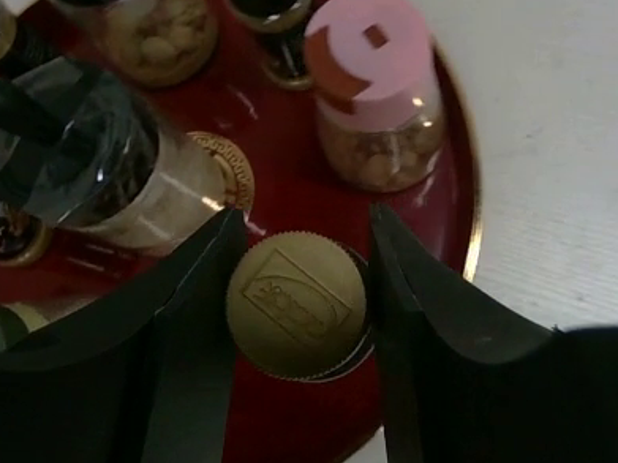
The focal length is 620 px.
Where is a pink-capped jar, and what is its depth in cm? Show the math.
Location: (381, 125)
Edges: (317, 99), (437, 79)
Size in the image = sqrt((437 - 317)**2 + (99 - 79)**2) = 122 px
Actual size ~ 4.7 cm
Depth = focal length * actual size / size in the image = 620 * 4.7 / 122 = 23.9 cm
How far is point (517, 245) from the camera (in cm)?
30.2
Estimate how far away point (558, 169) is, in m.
0.310
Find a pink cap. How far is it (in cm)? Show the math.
Location: (367, 38)
Edges: (312, 77), (431, 42)
Size in the image = sqrt((431 - 312)**2 + (77 - 42)**2) = 124 px
Actual size ~ 4.4 cm
Depth = focal length * actual size / size in the image = 620 * 4.4 / 124 = 22.0 cm
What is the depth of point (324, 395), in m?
0.291
